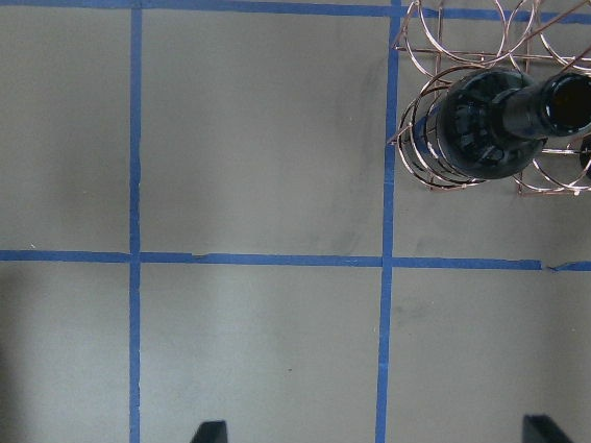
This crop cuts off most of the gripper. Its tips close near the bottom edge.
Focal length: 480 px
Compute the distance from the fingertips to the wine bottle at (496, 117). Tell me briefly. I estimate 19 centimeters.
